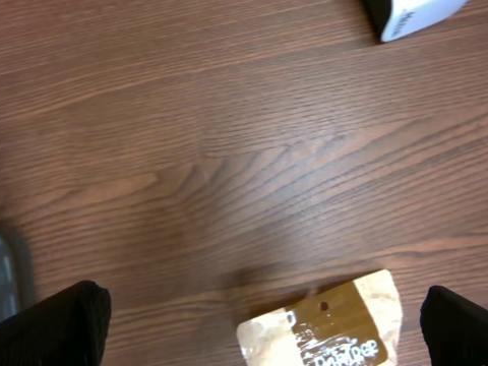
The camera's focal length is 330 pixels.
**In gripper coordinates, how is the packet offset from the fingertips?**
Right by 6.1 centimeters, then down by 15.6 centimeters, then forward by 12.1 centimeters.

